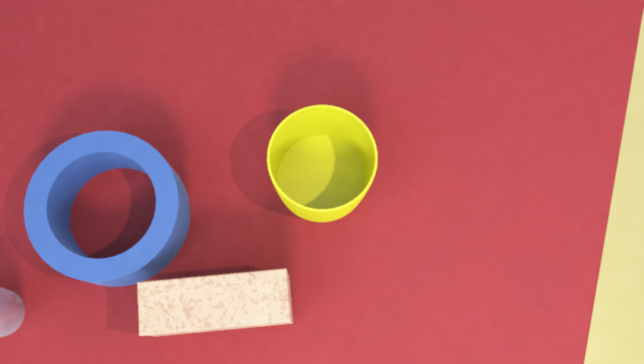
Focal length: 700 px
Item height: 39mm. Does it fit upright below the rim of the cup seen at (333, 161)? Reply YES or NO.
YES
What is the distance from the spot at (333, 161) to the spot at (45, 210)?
Approximately 212mm
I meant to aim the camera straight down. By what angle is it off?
Approximately 13°
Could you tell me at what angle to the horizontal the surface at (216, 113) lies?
Approximately 0°
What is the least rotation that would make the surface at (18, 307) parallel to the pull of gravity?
Approximately 4°
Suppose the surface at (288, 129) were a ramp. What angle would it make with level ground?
Approximately 88°
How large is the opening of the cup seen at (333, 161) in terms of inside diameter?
Approximately 73mm
